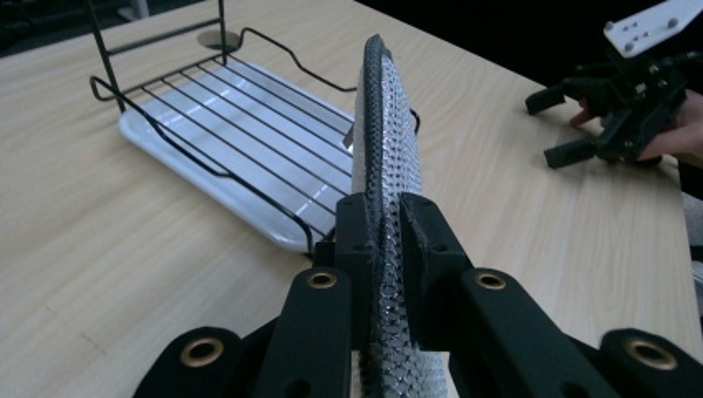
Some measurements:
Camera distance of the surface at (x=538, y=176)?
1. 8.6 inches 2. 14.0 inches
2
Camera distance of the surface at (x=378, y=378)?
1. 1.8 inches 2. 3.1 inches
2
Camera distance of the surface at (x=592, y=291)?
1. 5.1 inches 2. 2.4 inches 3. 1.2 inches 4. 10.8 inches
4
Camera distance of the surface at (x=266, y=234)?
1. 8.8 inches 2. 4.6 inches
1
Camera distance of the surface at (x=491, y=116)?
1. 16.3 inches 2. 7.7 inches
1
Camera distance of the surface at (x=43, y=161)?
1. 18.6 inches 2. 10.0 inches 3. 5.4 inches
2
